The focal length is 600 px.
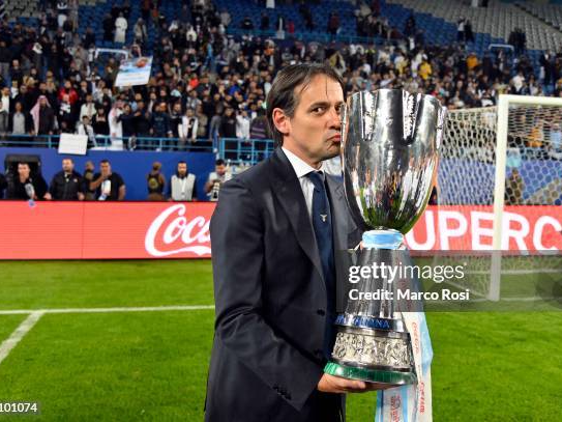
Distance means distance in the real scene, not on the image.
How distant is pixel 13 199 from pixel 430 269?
946 centimetres

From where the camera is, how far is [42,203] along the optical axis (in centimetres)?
949

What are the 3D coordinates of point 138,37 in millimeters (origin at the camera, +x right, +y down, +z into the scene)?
(-4712, -5703, 19785)

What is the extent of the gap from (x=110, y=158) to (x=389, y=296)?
13.2 m

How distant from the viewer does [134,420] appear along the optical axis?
3.82 meters

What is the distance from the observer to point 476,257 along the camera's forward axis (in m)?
8.37

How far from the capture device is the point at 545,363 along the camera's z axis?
5.10m

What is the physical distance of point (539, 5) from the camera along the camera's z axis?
3108 cm

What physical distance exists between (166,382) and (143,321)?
174 cm

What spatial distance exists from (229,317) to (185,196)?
429 inches

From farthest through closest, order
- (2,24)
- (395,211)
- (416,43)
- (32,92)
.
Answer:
(416,43) > (2,24) > (32,92) > (395,211)

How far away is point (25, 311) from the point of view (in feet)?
21.3

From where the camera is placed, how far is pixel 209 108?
49.8 feet

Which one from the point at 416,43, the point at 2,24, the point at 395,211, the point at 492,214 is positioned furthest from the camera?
the point at 416,43

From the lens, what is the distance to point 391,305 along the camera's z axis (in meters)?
1.24

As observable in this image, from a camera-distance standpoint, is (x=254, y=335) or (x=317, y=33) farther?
(x=317, y=33)

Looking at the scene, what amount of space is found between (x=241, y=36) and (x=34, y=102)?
9.47 meters

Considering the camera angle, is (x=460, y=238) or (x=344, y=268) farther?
(x=460, y=238)

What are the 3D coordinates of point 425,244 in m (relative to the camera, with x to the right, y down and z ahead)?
(2.21, 0.50, 9.14)

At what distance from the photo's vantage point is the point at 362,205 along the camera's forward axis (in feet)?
4.33

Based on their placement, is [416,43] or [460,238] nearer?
[460,238]

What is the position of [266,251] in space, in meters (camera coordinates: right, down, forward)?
(-0.03, 0.09, 1.39)

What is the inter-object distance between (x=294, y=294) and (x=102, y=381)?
11.6 feet
